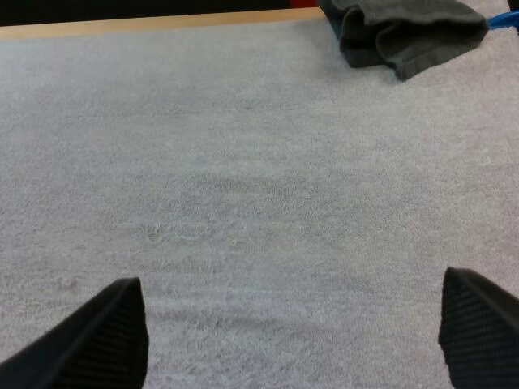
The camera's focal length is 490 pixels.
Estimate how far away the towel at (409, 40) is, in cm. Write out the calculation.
True span ≈ 16.2 cm
Endpoints: (339, 40), (481, 40)
Span in pixels = 481 - 339 = 142 px
Depth = focal length * true span / span in pixels = 490 * 16.2 / 142 = 55.9 cm
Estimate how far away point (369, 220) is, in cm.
41.5
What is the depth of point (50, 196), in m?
0.494
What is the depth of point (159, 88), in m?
0.601
